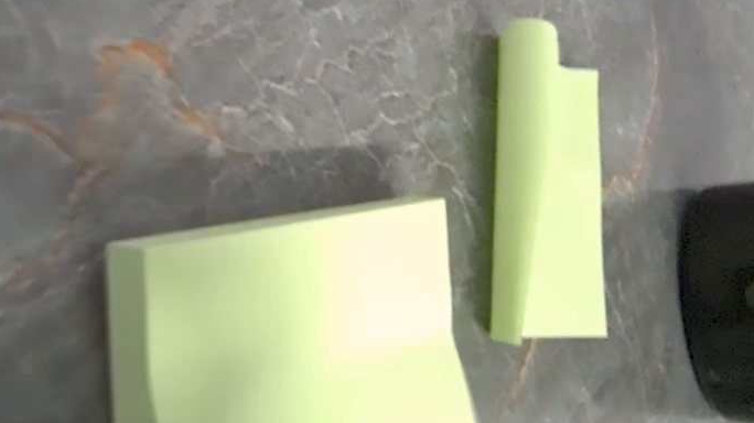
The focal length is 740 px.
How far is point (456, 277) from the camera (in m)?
0.171
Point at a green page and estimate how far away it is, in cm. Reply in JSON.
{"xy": [551, 259], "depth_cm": 17.6}
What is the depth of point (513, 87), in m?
0.185
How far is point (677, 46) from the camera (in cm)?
31.1
